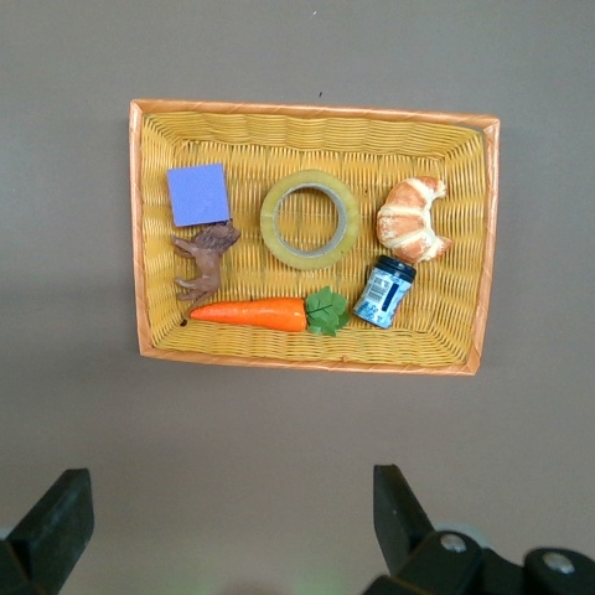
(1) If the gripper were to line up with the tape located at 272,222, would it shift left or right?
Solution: right
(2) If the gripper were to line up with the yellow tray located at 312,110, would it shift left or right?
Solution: right
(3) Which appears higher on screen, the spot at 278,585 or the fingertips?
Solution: the fingertips
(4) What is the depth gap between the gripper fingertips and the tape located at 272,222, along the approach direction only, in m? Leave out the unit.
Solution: 0.389
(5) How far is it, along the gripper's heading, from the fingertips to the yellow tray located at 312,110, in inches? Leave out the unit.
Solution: 14.3
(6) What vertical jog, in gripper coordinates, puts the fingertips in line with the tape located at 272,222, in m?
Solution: up: 0.102
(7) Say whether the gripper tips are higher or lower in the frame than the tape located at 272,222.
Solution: lower
